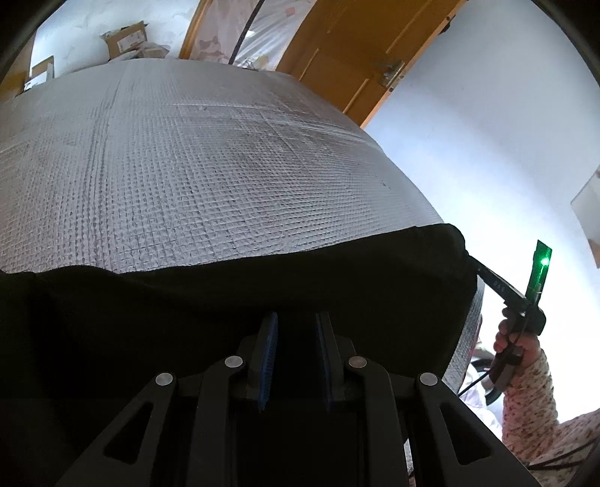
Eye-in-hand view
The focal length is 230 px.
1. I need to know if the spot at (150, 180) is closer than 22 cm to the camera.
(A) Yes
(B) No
A
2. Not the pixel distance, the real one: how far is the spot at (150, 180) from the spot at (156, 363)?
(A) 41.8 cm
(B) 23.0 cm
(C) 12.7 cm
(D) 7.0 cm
C
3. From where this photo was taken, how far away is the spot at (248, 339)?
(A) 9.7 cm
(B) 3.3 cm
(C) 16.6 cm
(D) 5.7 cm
A
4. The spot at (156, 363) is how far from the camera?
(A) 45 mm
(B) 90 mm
B
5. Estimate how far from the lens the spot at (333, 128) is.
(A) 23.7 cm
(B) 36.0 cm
B
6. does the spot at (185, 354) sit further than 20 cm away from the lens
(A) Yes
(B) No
B
